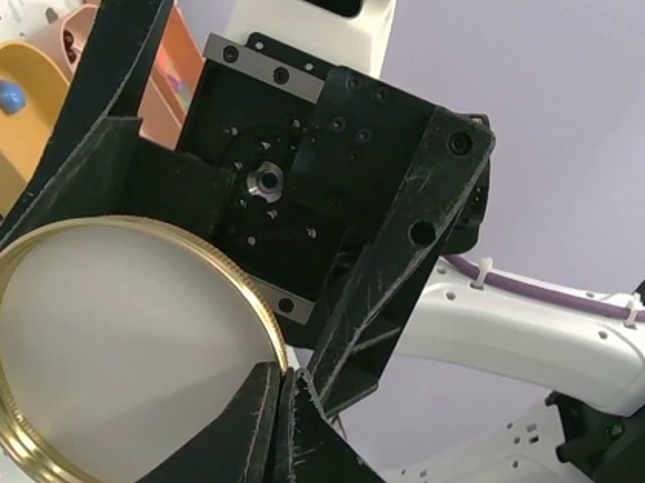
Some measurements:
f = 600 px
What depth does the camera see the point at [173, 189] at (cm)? 22.2 cm
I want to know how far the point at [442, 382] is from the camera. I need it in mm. 818 mm
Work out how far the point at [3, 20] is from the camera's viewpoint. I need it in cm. 46.7 cm
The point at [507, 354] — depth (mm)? 349 mm
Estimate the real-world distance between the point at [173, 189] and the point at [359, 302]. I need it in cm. 9.0 cm
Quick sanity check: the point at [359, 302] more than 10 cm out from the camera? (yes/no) yes
